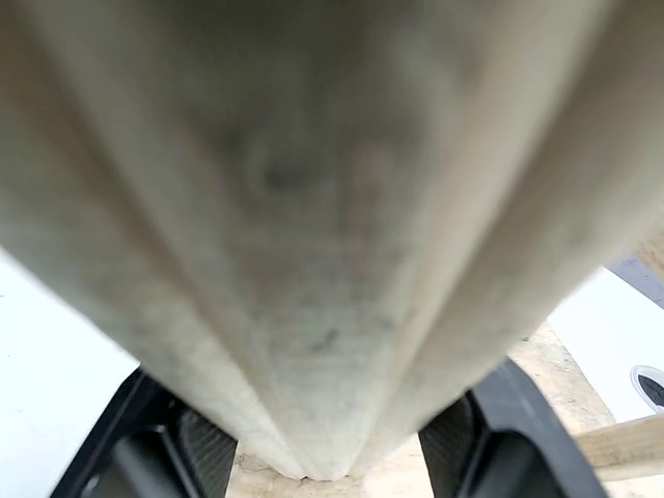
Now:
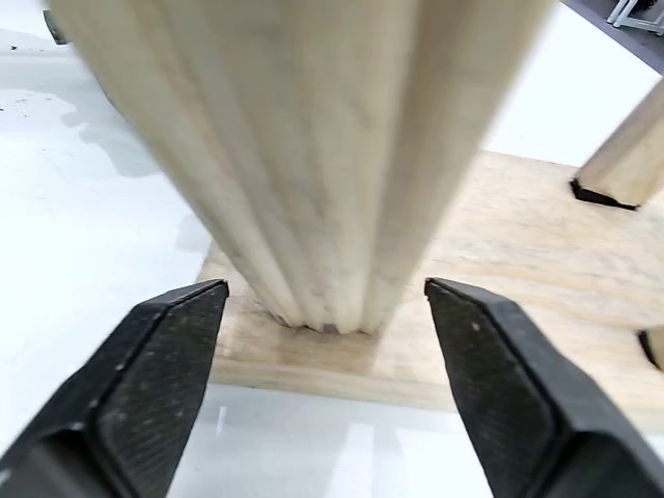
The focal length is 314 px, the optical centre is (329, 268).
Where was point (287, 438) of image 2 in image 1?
out of view
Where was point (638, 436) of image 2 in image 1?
on the gripper
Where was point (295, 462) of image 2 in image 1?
out of view
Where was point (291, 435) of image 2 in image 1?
out of view
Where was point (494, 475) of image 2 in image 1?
on the gripper
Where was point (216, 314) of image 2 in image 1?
on the gripper
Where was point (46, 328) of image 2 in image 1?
out of view
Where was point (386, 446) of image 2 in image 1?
out of view
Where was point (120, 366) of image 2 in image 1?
on the gripper
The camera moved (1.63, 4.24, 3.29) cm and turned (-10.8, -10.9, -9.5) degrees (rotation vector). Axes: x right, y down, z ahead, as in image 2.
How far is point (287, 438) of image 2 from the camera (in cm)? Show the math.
Match in image 1: out of view, so can't triangulate
Depth by eye ≈ 10.9 cm
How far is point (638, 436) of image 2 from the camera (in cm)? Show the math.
Match in image 1: it moves with the camera, so can't triangulate
Depth by eye ≈ 4.5 cm
